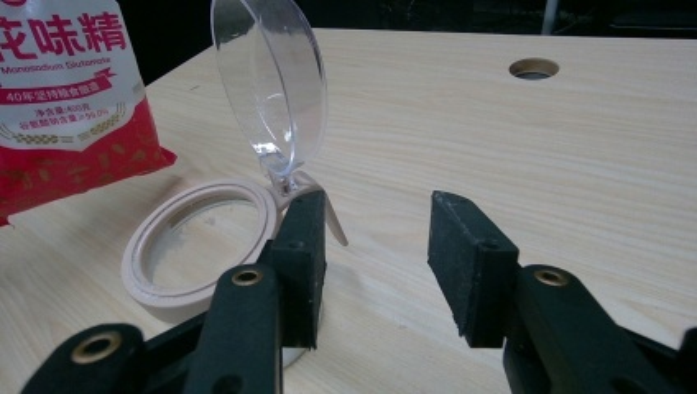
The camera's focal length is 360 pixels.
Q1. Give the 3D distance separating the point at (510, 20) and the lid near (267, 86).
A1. 2049mm

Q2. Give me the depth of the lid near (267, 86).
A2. 176mm

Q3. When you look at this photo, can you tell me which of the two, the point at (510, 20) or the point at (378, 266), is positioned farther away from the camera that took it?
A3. the point at (510, 20)

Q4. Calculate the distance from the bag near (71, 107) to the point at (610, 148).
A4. 416mm

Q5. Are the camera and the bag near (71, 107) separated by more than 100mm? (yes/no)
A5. yes

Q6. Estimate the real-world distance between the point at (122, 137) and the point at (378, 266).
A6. 240mm

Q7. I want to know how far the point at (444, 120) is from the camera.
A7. 350mm

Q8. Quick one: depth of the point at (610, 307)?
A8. 199mm

